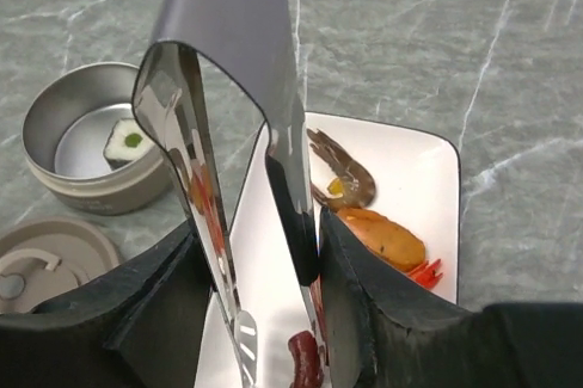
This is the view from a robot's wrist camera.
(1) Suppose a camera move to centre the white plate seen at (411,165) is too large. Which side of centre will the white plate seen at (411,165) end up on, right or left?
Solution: left
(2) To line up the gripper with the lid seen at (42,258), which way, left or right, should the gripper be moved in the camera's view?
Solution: left
